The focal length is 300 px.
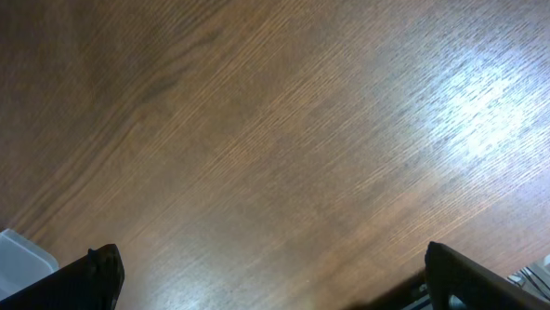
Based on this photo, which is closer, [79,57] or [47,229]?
[79,57]

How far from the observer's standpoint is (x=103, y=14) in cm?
23.0

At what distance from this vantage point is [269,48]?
0.784ft

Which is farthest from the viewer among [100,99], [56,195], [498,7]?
[56,195]

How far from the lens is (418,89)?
0.819 feet

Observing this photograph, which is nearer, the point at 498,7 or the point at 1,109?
the point at 498,7

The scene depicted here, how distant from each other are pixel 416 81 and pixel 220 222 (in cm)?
22.1

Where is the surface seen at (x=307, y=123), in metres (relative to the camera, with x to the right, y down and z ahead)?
(0.028, -0.027, 0.262)

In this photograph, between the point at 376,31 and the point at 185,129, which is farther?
the point at 185,129

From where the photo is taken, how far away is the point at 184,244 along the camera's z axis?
31.5cm

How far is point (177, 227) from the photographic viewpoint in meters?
0.307

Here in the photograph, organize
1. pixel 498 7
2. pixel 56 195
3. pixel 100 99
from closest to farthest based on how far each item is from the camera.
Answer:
pixel 498 7 < pixel 100 99 < pixel 56 195

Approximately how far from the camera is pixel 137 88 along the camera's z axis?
252mm

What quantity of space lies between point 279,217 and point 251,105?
115 mm

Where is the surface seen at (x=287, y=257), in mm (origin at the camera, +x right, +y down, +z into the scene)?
(13, 108, 320)

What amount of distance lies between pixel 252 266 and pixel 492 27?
30.4cm

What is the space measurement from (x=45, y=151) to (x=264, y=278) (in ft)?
0.834

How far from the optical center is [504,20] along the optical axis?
0.229m

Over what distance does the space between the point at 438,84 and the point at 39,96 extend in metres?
0.341

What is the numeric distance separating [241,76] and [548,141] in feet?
0.890

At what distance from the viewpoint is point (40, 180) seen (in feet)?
0.946

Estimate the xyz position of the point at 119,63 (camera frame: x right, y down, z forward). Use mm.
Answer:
(-129, -76, 245)

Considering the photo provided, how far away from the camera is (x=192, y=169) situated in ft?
0.922
